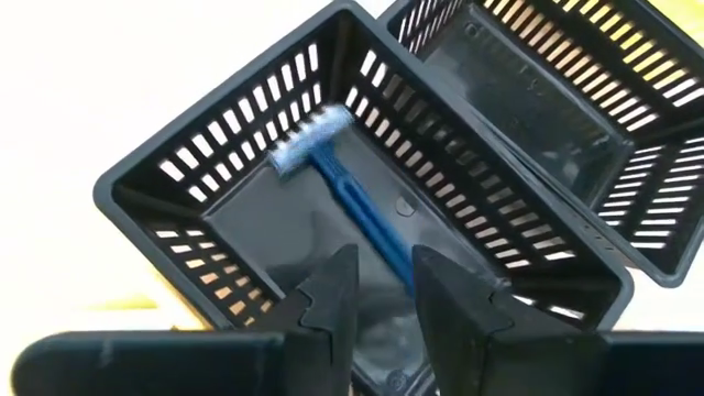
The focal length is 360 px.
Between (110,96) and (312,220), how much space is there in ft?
0.361

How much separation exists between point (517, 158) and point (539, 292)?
61 mm

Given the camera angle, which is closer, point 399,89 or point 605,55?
point 399,89

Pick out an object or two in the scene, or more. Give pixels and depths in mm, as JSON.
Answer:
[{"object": "blue razor", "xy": [341, 182], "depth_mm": 165}]

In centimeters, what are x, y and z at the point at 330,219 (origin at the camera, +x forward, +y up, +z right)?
(16.9, -0.9, -1.2)

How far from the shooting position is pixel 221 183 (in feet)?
0.511

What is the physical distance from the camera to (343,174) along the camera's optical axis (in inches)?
6.57

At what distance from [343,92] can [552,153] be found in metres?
0.123

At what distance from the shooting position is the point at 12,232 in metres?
0.145

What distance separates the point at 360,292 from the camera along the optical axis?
165mm

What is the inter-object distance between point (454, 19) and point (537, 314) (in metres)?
0.191

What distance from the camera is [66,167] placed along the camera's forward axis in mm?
154

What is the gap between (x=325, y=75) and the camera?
155 mm

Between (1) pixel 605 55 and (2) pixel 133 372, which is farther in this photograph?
(1) pixel 605 55

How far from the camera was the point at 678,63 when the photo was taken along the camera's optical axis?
17.2 cm

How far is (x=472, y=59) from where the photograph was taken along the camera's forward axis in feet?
0.665

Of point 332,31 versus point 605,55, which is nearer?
point 332,31

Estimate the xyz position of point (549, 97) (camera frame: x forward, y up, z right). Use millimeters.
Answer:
(207, 61, 114)
